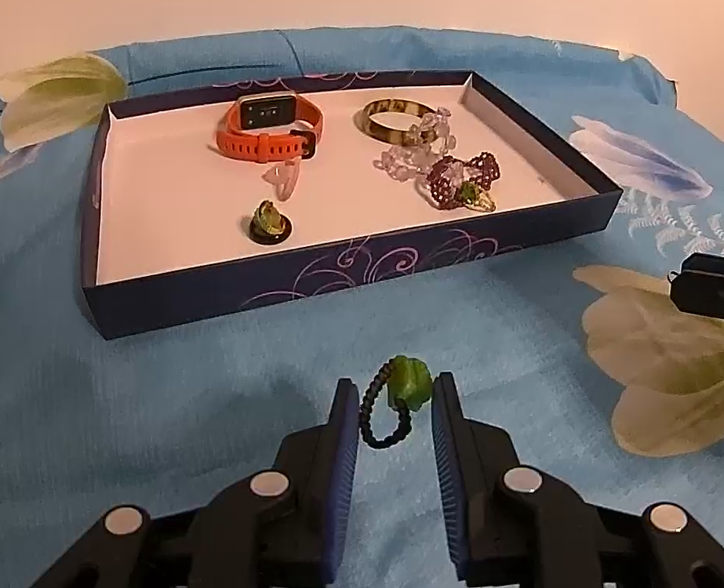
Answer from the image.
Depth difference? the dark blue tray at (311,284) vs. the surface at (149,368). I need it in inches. 1.2 inches
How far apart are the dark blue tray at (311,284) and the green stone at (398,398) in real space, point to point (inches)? 4.0 inches
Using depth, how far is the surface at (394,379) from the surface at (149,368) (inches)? 4.4 inches
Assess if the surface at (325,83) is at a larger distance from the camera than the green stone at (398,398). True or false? true
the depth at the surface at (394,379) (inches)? 5.0 inches
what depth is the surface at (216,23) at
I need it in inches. 14.0 inches
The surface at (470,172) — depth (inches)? 12.1 inches
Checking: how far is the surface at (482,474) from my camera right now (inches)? 3.2 inches
